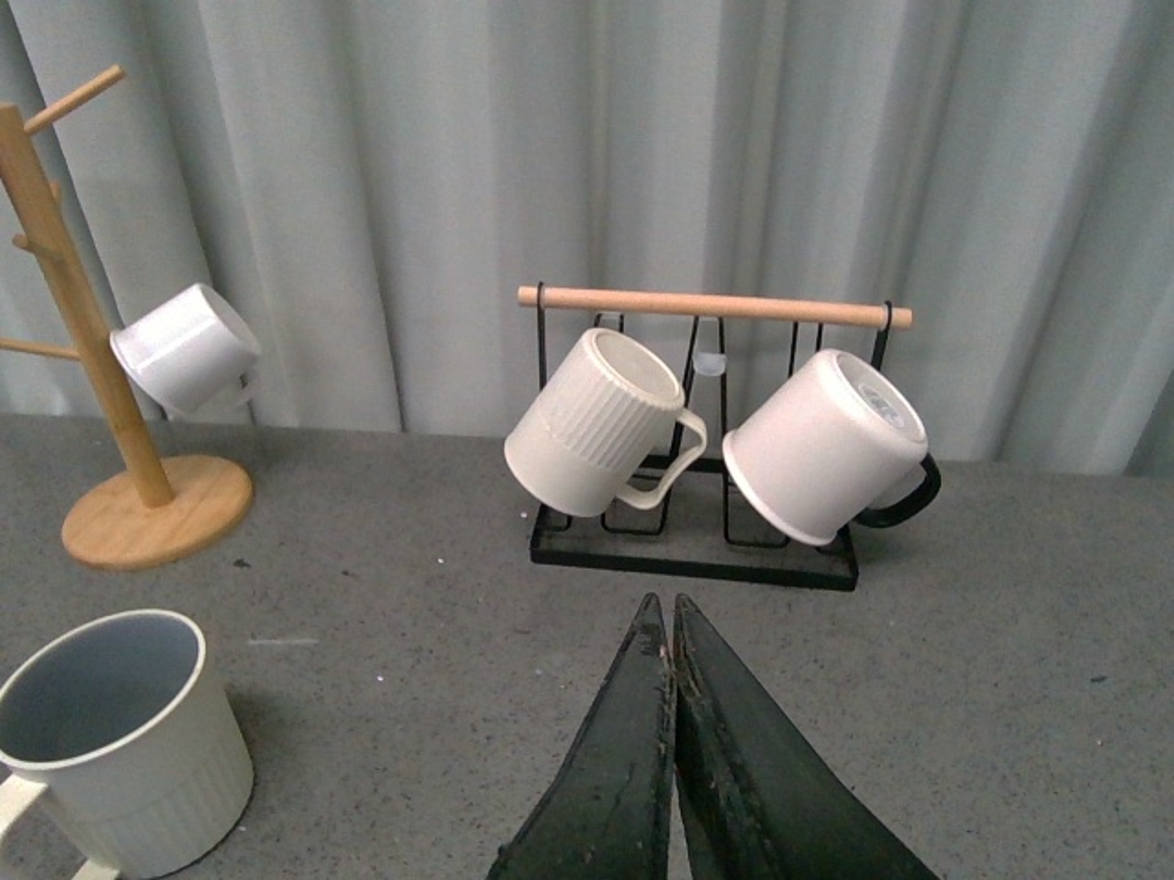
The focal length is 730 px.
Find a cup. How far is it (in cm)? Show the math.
Location: (613, 398)
Opposite edges: (558, 508), (663, 365)
Span in the image = √((663 - 558)² + (508 - 365)²) = 177 px
Actual span ≈ 11.2 cm
Depth = focal length × actual span / span in the image = 730 × 11.2 / 177 = 46.2 cm
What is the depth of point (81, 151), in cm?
51.5
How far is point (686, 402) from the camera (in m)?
0.477
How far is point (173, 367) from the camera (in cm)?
47.4
